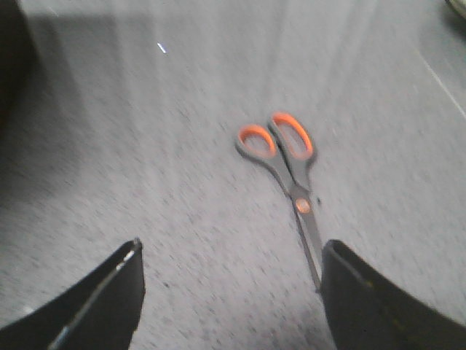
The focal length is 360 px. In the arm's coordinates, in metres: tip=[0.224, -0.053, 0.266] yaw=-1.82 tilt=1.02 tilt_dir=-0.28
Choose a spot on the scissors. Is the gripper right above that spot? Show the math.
Scissors: at (288, 163)
Where the gripper would land: below the picture
Gap right in the picture ≈ 0.058 m
Gap up in the picture ≈ 0.163 m
Picture right, in the arm's axes = (cos(yaw), sin(yaw)) = (cos(-1.82), sin(-1.82)) = (-0.247, -0.969)
Picture up, in the arm's axes = (-sin(yaw), cos(yaw)) = (0.969, -0.247)
Move = gap right × picture right + gap up × picture up = 0.058 × (-0.247, -0.969) + 0.163 × (0.969, -0.247) = (0.144, -0.096) m
New position = tip + move = (0.224, -0.053) + (0.144, -0.096) = (0.368, -0.149) m
Distance to move = √(0.144² + (-0.096)²) = 0.173 m
Lined up (within 0.02 m)? 0.173 ≥ 0.02, so no
